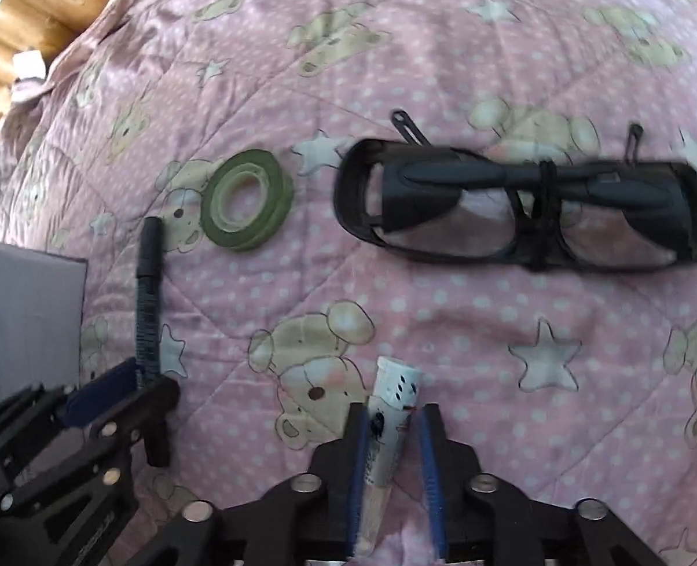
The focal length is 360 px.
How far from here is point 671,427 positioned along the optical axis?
88 mm

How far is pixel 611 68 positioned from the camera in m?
0.118

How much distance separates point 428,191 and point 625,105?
0.376 ft

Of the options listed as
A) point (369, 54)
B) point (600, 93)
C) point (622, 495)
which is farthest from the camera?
point (369, 54)

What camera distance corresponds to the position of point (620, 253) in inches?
4.23

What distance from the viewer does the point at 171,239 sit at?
182mm

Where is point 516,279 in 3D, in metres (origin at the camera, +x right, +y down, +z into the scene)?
(0.061, -0.002, 0.120)

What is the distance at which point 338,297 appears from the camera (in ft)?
0.465

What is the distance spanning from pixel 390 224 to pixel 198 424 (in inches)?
5.24

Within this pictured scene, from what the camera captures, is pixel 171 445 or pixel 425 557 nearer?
pixel 425 557

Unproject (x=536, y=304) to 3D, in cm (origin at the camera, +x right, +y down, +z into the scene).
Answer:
(6.8, 0.7, 11.6)

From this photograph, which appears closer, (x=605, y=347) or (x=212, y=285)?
(x=605, y=347)

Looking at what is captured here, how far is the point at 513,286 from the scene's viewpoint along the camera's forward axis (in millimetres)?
120

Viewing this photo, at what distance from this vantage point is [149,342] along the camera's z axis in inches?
6.68

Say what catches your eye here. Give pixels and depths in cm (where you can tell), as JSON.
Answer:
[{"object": "marker", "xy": [150, 286], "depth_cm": 17.6}, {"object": "tube", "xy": [391, 402], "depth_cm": 11.9}, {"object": "glasses", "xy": [527, 211]}, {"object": "tape", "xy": [246, 208], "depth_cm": 16.3}]

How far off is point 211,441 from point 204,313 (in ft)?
0.206

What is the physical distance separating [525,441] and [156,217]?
216 millimetres

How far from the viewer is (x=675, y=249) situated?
0.087 metres
